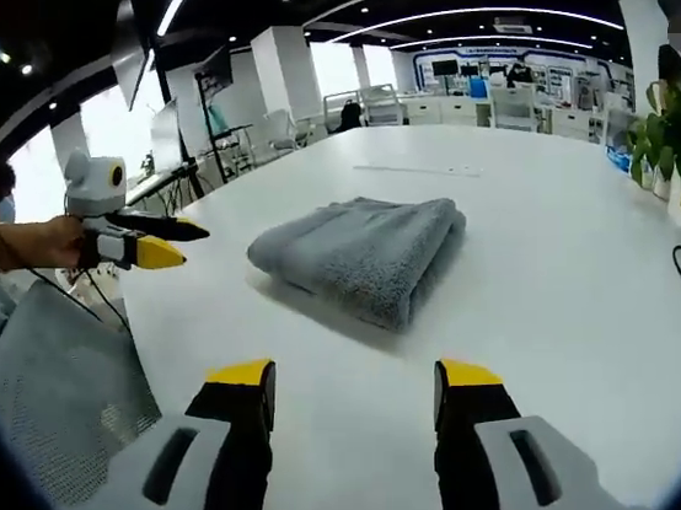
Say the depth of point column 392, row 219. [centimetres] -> I'd estimate 26.4 cm.
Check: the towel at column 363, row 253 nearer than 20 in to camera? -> yes
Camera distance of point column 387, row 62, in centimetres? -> About 542.5 cm from the camera.
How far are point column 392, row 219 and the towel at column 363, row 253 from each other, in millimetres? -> My estimate is 63 mm.
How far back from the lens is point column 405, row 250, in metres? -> Somewhere near 0.209 m.
